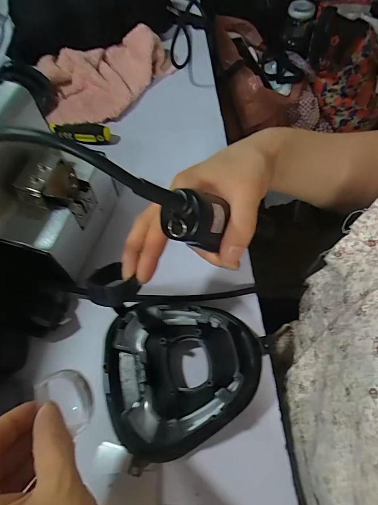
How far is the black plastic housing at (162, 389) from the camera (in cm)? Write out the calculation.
Opposite edges: (169, 304), (169, 462)
Physical size: about 14.4 cm
Size in pixels = 462 - 304 = 158 px
Focal length: about 320 px
Depth = focal length * physical size / size in pixels = 320 * 14.4 / 158 = 29.2 cm
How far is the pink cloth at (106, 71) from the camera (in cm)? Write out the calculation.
Opposite edges: (52, 110), (174, 71)
Physical size: about 19.0 cm
Size in pixels = sqrt((174 - 52)^2 + (110 - 71)^2) = 128 px
Depth = focal length * physical size / size in pixels = 320 * 19.0 / 128 = 47.5 cm
